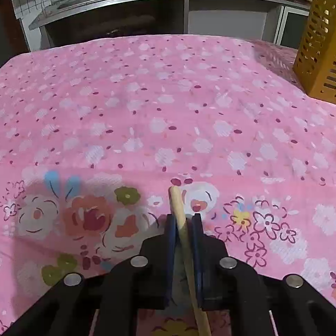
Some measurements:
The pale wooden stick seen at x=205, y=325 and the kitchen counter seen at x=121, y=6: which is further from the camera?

I'd go with the kitchen counter.

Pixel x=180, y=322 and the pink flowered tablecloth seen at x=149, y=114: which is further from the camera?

I'd go with the pink flowered tablecloth seen at x=149, y=114.

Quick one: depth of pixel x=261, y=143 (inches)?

Depth: 6.3 inches.

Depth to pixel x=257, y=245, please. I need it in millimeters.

Maybe 114 millimeters.

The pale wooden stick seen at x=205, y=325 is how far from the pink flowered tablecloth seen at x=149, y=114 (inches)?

6.3 inches

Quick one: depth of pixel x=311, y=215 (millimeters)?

Pixel x=311, y=215 sits about 122 millimeters away.

